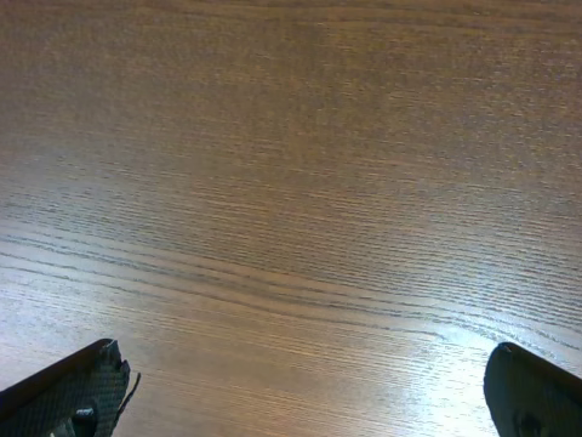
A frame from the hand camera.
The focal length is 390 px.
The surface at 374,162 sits 0.209 m from the camera.
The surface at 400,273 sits 0.227 m from the camera.
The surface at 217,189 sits 0.231 m from the camera.
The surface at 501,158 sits 0.196 m from the camera.
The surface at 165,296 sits 0.263 m from the camera.
